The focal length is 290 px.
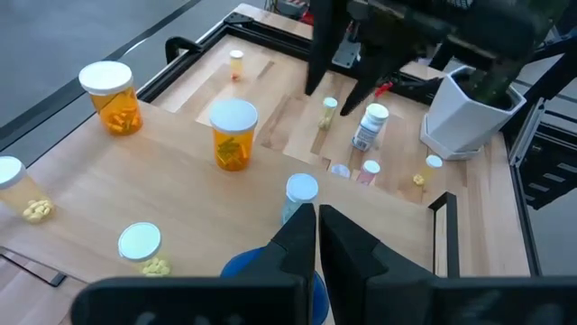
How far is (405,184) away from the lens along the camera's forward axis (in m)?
0.535

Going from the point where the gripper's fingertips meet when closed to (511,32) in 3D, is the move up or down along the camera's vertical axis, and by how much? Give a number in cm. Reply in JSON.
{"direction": "up", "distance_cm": 8.8}

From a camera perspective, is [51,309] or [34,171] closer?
[34,171]

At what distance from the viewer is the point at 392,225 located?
30.7 cm

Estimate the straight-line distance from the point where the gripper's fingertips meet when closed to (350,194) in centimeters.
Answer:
22.1

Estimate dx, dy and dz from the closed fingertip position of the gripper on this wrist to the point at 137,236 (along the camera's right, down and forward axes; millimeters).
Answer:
(-113, 29, 85)

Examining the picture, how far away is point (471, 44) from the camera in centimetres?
16.0

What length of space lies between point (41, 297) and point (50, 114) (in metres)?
1.646

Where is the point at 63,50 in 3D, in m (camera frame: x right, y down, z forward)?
(-1.482, -0.748, 1.880)

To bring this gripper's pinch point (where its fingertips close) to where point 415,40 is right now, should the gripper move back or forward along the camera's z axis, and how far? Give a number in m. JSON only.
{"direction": "forward", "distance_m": 0.070}

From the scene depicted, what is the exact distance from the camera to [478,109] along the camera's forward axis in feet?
1.614

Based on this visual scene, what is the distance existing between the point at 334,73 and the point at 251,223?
0.535m

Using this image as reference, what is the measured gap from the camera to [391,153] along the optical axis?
1.895 feet

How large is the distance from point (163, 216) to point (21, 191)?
10.5 centimetres

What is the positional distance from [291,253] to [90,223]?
0.259m

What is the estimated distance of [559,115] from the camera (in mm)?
719

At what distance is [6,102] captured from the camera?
1.557 meters

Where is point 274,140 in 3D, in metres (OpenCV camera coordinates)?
(-0.031, -0.046, 0.548)

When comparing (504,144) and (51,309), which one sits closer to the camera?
(51,309)

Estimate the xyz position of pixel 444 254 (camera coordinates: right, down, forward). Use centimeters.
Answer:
(14.3, 8.3, 26.9)

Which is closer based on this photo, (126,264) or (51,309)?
(126,264)

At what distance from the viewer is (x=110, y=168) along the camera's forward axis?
0.957ft

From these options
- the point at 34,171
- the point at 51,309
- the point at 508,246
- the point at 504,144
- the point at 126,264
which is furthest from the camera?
the point at 504,144

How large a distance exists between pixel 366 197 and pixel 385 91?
1.511 feet

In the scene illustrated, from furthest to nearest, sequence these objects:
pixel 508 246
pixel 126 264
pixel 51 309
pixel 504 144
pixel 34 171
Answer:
pixel 504 144 > pixel 508 246 > pixel 51 309 > pixel 34 171 > pixel 126 264

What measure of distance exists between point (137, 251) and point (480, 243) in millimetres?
516

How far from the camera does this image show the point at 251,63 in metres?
0.682
